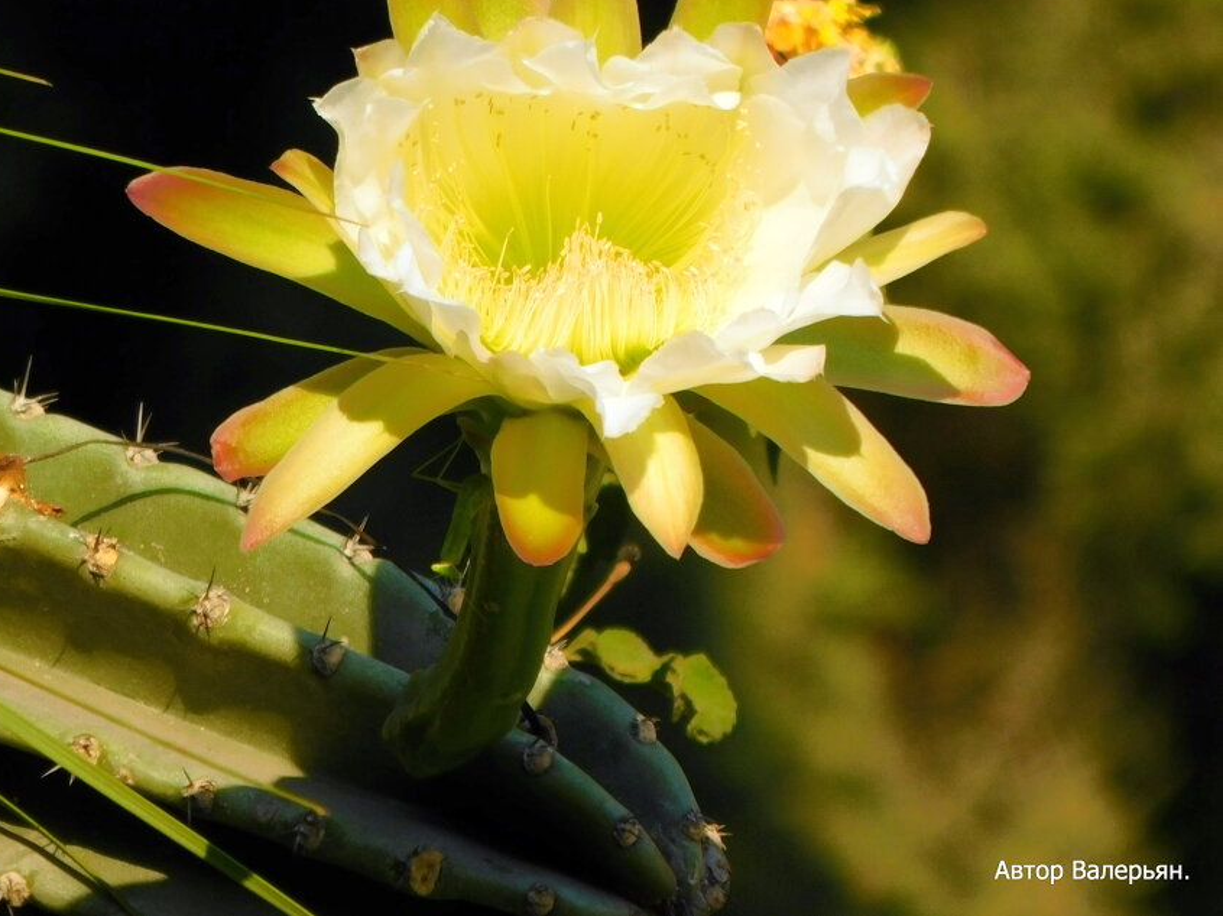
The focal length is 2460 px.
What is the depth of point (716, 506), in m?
0.371
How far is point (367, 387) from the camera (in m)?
0.372
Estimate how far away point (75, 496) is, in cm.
46.1
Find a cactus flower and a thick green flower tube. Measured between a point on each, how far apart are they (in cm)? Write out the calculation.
Cactus flower: at (600, 244), depth ≈ 40.0 cm
Thick green flower tube: at (480, 650), depth ≈ 39.6 cm
Difference in the image plane ≈ 6.8 cm
Depth difference = 40.0 - 39.6 = 0.4 cm
Distance = sqrt(difference in the image plane^2 + depth difference^2) = sqrt(6.8^2 + 0.4^2) = 6.8 cm
